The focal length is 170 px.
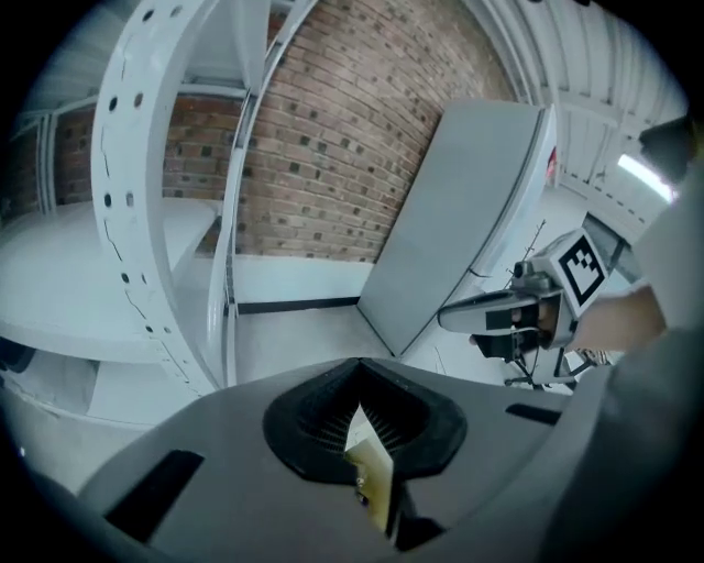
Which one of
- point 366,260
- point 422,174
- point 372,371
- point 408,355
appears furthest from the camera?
point 366,260

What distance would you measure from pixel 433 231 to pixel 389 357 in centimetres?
78.4

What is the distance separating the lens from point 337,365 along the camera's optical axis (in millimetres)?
94

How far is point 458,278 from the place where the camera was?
2.184ft

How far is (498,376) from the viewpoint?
111.2cm

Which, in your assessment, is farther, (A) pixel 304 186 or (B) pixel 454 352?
(B) pixel 454 352

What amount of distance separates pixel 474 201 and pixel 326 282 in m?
0.91

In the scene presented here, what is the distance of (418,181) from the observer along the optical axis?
80.2 centimetres

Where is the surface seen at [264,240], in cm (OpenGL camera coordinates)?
(-44.4, 19.3, -73.6)

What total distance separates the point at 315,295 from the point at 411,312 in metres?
0.60

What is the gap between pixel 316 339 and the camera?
913 mm

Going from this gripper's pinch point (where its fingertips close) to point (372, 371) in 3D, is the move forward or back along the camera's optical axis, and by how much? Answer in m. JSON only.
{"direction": "back", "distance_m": 0.022}

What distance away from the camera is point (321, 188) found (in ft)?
2.35

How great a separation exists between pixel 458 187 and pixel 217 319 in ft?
3.24

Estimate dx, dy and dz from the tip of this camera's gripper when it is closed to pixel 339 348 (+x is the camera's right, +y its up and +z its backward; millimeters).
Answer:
(-104, -343, -809)

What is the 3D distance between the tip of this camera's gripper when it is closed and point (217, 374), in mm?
377

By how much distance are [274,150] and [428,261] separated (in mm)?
849

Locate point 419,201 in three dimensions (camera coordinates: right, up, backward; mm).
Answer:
(339, 418, -806)

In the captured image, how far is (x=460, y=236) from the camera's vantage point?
0.65 metres

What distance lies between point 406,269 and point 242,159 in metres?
0.89

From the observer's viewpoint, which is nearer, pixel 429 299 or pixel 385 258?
pixel 429 299

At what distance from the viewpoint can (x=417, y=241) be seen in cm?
83.4

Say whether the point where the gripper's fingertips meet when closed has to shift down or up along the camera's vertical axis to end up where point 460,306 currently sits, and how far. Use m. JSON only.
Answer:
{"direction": "up", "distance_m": 0.024}

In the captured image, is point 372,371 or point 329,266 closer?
point 372,371

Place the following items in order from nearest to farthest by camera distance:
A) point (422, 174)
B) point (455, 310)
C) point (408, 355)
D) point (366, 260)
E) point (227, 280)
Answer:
point (455, 310) → point (227, 280) → point (422, 174) → point (408, 355) → point (366, 260)

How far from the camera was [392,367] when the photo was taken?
9.0cm

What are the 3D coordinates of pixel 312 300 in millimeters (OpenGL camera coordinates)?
(-280, -136, -1057)
